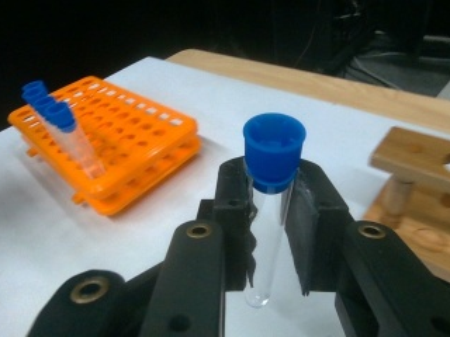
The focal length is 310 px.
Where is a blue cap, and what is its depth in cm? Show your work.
Pixel: (58, 110)
Edges: (53, 103), (67, 130)
Apparent size = √((67 − 53)² + (130 − 103)²) = 30 px
Actual size ≈ 2.2 cm
Depth = focal length × actual size / apparent size = 310 × 2.2 / 30 = 22.7 cm
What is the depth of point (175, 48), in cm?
143.8
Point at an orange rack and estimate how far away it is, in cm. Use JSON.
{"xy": [141, 135], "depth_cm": 30.3}
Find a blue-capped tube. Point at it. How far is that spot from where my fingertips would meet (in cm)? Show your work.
Where the fingertips would meet: pixel (261, 186), depth ≈ 11.2 cm
Blue-capped tube: pixel (72, 141), depth ≈ 23.6 cm
Forward = object depth − fingertip depth = 23.6 − 11.2 = 12.4 cm
Right of the fingertips ≈ -13.6 cm
Down from the fingertips ≈ -2.8 cm
Straight-line distance = √(forward² + right² + down²) = √(12.4² + (-13.6)² + (-2.8)²) = 18.6 cm
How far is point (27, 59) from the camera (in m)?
0.91
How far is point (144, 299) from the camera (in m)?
0.07
